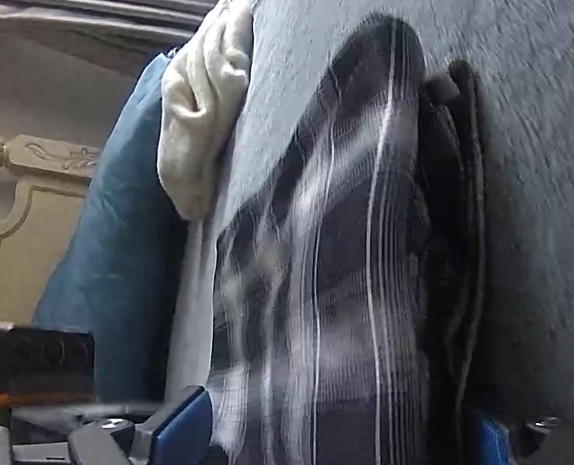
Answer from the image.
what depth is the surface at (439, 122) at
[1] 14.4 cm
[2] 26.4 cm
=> 1
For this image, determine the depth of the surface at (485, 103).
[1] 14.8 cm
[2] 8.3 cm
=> 1
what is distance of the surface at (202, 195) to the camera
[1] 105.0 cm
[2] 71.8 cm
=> 2
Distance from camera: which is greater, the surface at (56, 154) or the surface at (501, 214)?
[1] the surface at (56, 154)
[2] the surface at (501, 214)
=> 1
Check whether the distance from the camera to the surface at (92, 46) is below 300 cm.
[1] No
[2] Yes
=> 2
